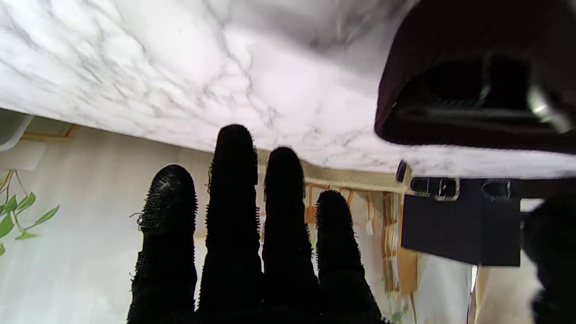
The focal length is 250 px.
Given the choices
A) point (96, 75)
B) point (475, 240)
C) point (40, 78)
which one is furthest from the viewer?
point (475, 240)

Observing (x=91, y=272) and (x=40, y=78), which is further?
(x=91, y=272)

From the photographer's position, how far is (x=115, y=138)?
1.642 ft

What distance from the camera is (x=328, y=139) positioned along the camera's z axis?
31.6 cm

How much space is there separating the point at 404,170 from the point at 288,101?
254 mm

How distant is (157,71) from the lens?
19.6 centimetres

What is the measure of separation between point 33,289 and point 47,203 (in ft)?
0.454

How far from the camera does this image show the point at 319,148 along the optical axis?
1.216 ft

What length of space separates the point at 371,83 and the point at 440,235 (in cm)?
40.6

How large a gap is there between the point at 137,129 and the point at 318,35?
36.7 cm

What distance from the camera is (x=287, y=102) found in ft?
0.727

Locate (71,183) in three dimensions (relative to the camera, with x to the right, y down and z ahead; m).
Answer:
(-0.388, 0.034, 0.448)

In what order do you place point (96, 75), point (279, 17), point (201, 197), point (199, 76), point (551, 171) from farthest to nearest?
point (201, 197), point (551, 171), point (96, 75), point (199, 76), point (279, 17)

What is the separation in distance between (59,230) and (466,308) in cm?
159.5

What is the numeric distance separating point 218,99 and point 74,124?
437 mm

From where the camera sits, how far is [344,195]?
800 mm

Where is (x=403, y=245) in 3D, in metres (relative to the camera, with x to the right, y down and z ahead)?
(0.252, 0.166, 0.506)

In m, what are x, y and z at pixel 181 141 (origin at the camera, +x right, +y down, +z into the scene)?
(-0.188, -0.043, 0.458)

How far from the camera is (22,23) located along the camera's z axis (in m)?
0.152

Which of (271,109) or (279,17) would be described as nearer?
(279,17)

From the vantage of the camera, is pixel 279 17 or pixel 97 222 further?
pixel 97 222

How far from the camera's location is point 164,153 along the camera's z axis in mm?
531

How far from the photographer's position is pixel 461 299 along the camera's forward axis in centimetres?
116.1
